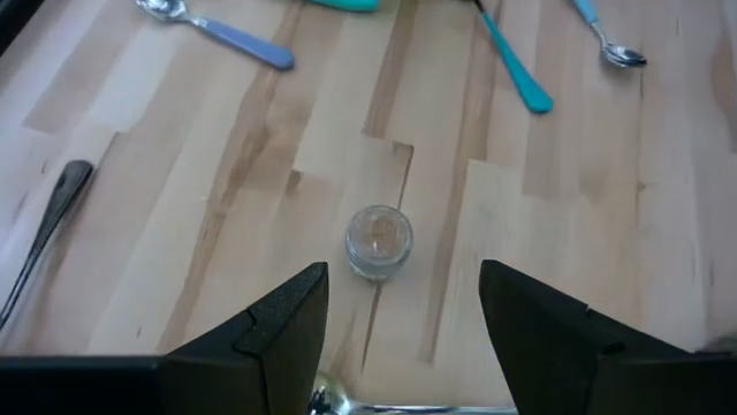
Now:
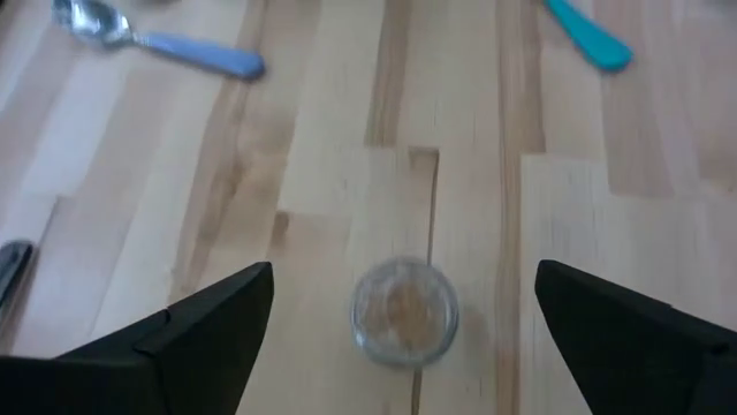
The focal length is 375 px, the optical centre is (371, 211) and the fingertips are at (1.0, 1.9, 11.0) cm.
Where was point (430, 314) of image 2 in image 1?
[397, 235]
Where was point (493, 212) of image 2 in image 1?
[444, 196]
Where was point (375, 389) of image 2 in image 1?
[349, 295]
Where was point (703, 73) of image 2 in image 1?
[594, 125]
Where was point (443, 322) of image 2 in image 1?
[404, 243]
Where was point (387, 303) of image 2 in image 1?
[372, 226]
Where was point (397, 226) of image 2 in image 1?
[378, 193]
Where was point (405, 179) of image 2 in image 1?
[388, 162]
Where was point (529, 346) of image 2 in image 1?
[453, 284]
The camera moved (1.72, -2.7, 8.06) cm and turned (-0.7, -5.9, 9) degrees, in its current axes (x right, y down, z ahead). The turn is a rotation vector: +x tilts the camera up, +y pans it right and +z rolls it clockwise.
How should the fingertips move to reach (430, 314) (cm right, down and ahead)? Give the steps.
Match in image 1: (397, 235)
Lens distortion: small
Without the rotation = (397, 235) rotated by (0.7, 5.9, -9) degrees = (439, 223)
Parallax in y = 223 - 314 = -91 px
Pixels from centre = 223 - 211 = 12 px
Depth = (focal length * move down - pixels from centre * move ahead) / parallax = (375 * (-2.7) - 12 * 8.06) / (-91) = (-1012.5 - 96.72) / (-91) = -1109.22 / (-91) = 12.2 cm
Right of the camera = (x - centre x) * depth / focal length = (430 - 371) * 12.2 / 375 = 1.9 cm
Down from the camera = (y - centre y) * depth / focal length = (314 - 211) * 12.2 / 375 = 3.4 cm
From the fingertips = (right, down, depth) - fingertips = (1.9, 3.4, 12.2) - (1.0, 1.9, 11.0) = (0.9, 1.5, 1.2) cm
Between the fingers? maybe
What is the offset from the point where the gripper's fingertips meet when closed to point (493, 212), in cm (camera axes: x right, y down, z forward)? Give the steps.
Match in image 1: (444, 196)
Lens distortion: small
Without the rotation = (444, 196) rotated by (0.7, 5.9, -9) degrees = (481, 176)
Parallax in y = 176 - 212 = -36 px
Pixels from centre = 176 - 211 = -35 px
Depth = (focal length * move down - pixels from centre * move ahead) / parallax = (375 * (-2.7) - (-35) * 8.06) / (-36) = (-1012.5 - (-282.1)) / (-36) = -730.4 / (-36) = 20.3 cm
Right of the camera = (x - centre x) * depth / focal length = (493 - 371) * 20.3 / 375 = 6.6 cm
Down from the camera = (y - centre y) * depth / focal length = (212 - 211) * 20.3 / 375 = 0.1 cm
From the fingertips = (right, down, depth) - fingertips = (6.6, 0.1, 20.3) - (1.0, 1.9, 11.0) = (5.6, -1.8, 9.3) cm
Between the fingers? no
